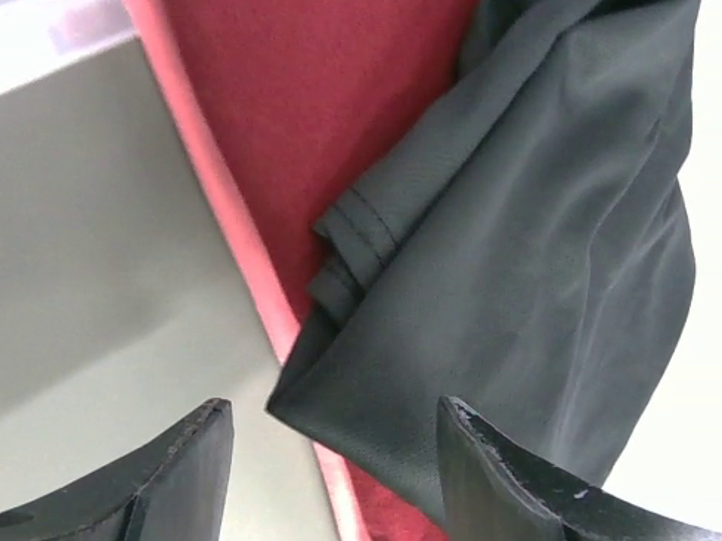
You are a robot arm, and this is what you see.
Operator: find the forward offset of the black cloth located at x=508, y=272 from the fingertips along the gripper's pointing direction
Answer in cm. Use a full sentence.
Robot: Depth-wise, along the approach, the black cloth located at x=508, y=272 lies in front of the fingers by 4.7 cm.
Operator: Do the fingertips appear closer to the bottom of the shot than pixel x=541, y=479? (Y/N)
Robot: N.
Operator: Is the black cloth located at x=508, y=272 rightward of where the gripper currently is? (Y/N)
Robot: Y
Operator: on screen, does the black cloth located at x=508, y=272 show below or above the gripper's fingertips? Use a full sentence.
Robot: The black cloth located at x=508, y=272 appears above the gripper's fingertips in the image.
